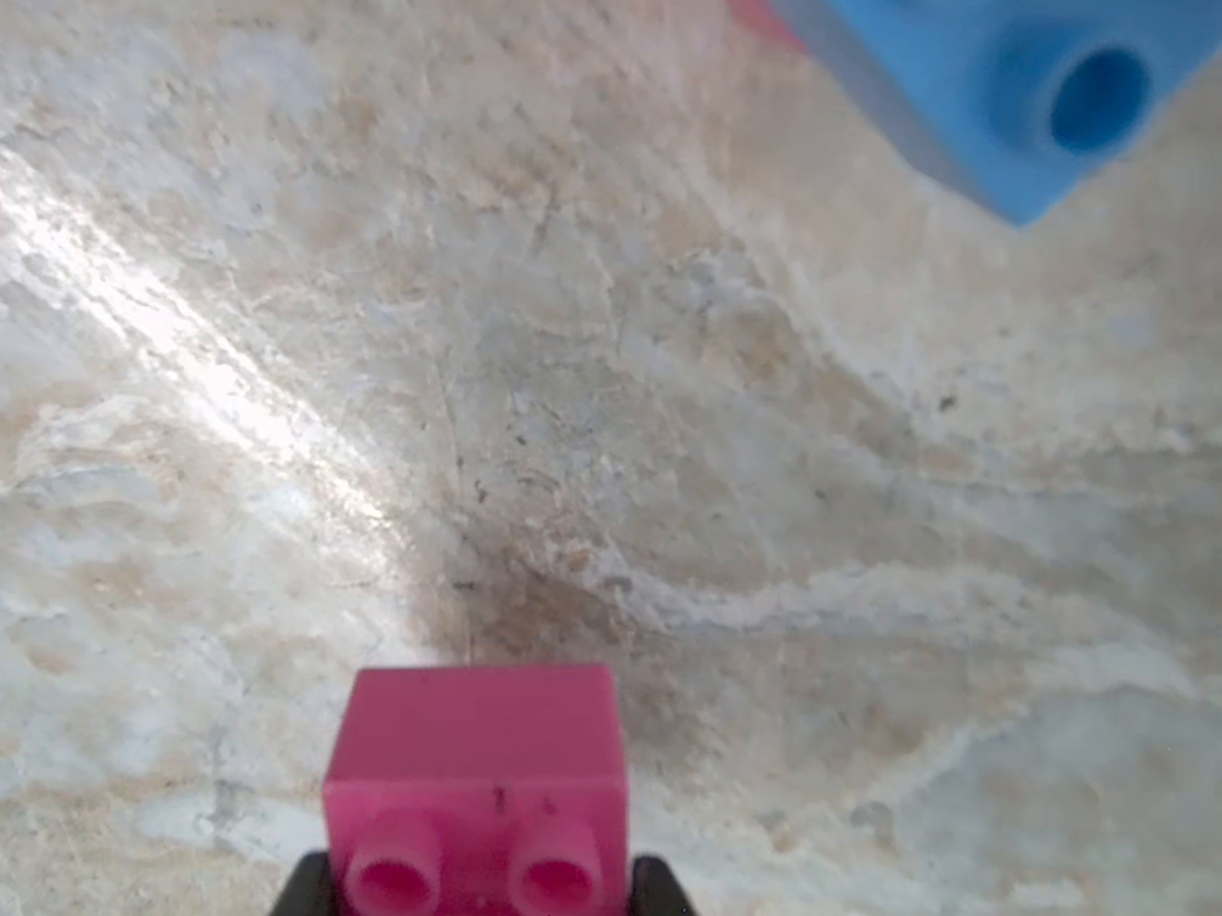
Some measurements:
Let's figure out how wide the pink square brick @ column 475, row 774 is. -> 1.2 in
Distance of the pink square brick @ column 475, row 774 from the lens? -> 3.3 in
